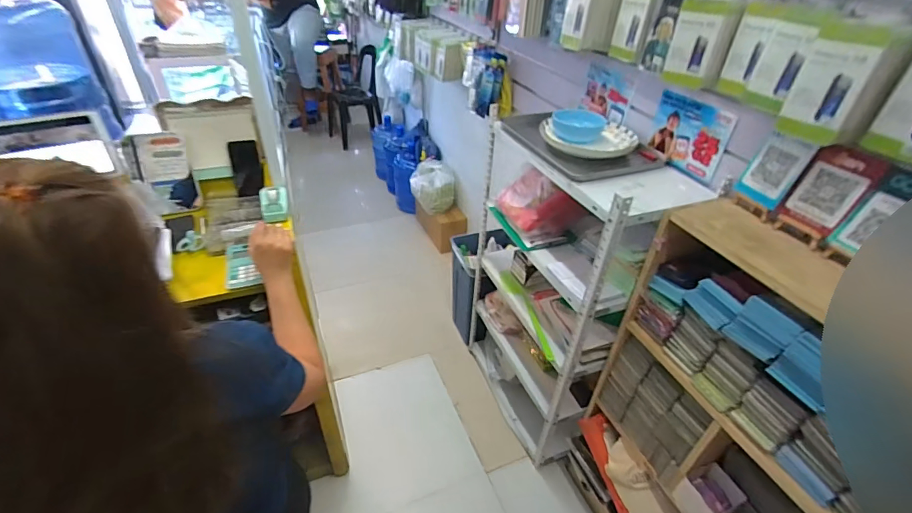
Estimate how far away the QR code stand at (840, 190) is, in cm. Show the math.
Edge pixels: (860, 150), (806, 226)
Physical span ≈ 16.1 cm
Span in pixels = √((860 - 806)² + (226 - 150)²) = 93 px
Focal length ≈ 420 px
Distance from the camera = focal length × physical span / span in pixels = 420 × 16.1 / 93 = 72.7 cm
